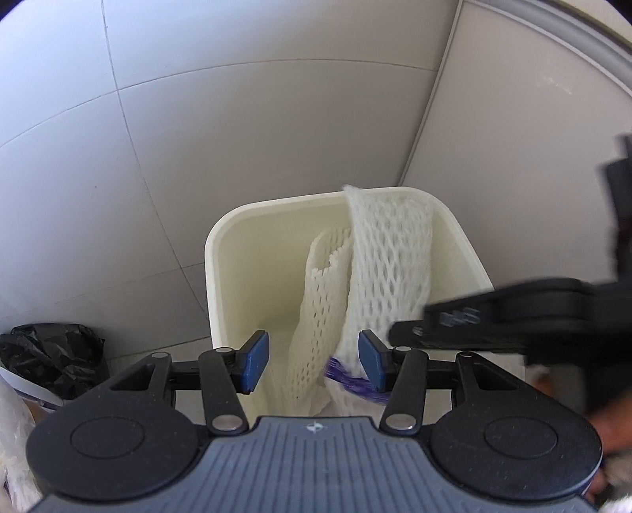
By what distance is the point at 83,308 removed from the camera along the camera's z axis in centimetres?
39.9

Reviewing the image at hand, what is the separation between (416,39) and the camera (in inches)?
9.25

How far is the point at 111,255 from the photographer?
1.140 ft

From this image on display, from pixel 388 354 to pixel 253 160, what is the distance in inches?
11.54

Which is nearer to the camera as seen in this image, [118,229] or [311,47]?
[311,47]

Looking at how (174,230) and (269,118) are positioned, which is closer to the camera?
(269,118)

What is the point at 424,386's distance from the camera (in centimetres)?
7.3

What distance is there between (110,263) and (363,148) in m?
0.398

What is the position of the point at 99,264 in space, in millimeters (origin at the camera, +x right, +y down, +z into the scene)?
(-317, -5, 348)

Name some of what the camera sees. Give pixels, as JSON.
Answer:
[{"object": "black bag", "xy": [47, 351]}, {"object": "pale wall panel", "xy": [513, 138]}, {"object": "larger foam net sleeve", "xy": [389, 260]}, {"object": "cream plastic bin", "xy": [211, 276]}, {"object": "purple band", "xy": [351, 379]}, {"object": "smaller foam net sleeve", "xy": [316, 292]}]

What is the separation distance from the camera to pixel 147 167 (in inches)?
10.89

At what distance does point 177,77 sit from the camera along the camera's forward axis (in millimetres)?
213

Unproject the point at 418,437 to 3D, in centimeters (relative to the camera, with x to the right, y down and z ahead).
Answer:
(2.4, 3.8, 5.4)

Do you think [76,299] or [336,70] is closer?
[336,70]

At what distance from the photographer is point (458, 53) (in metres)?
0.216

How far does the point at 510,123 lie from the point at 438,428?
0.270 metres

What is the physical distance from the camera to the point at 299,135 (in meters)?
0.320

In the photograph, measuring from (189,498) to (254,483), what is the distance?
1.2 centimetres
